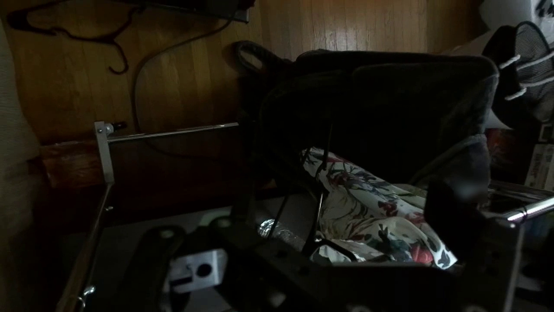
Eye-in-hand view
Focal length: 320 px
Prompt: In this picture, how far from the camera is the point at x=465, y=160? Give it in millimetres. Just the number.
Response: 547

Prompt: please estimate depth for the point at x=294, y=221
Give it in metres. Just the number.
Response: 0.768

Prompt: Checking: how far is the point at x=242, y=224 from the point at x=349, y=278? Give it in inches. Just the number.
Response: 1.8

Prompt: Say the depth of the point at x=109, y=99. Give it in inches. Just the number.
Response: 39.3

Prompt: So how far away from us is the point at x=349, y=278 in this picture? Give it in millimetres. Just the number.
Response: 83

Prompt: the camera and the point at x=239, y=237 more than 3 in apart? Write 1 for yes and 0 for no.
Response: 1

